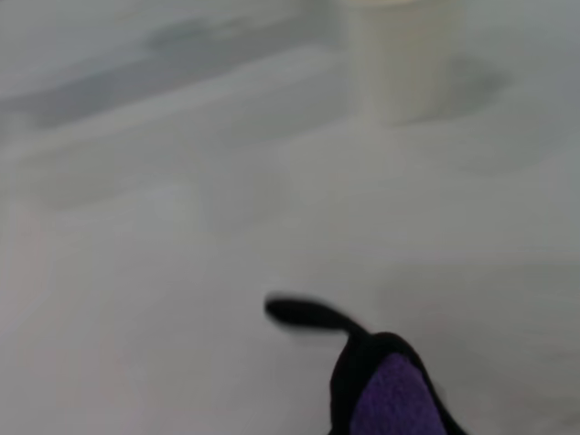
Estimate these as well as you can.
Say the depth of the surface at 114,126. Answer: 0.386 m.
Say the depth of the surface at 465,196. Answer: 0.280 m.
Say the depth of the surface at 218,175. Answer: 0.334 m.
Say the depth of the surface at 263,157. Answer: 0.336 m.
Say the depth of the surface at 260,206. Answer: 0.311 m.
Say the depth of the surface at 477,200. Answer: 0.275 m.
